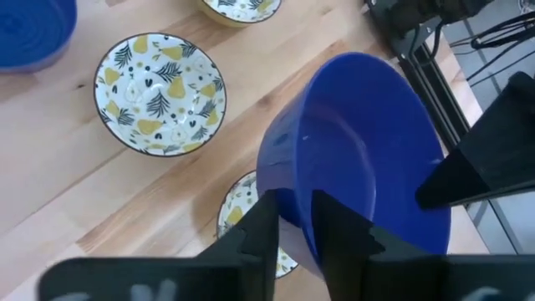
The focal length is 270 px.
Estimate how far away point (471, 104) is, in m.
0.618
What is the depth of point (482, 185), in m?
0.131
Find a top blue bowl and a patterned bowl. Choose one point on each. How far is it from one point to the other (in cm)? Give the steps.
Top blue bowl: at (349, 142), depth ≈ 16.9 cm
Patterned bowl: at (160, 92), depth ≈ 29.9 cm
Difference in the image plane ≈ 18.0 cm
Depth difference = 29.9 - 16.9 = 13.0 cm
Total distance = √(difference in the image plane² + depth difference²) = √(18.0² + 13.0²) = 22.2 cm
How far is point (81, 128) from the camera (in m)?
0.269
